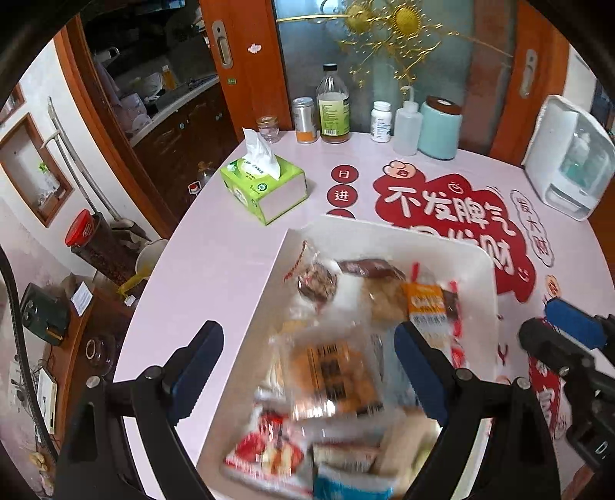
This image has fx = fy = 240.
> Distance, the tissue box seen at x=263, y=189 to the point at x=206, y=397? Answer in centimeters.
about 28.8cm
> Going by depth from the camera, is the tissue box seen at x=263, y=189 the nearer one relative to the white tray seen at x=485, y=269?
no
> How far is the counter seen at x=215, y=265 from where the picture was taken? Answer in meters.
about 0.333m
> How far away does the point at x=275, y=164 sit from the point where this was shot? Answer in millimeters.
about 319mm
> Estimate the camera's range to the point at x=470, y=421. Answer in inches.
about 1.7in
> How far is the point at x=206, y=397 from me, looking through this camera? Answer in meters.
about 0.231m
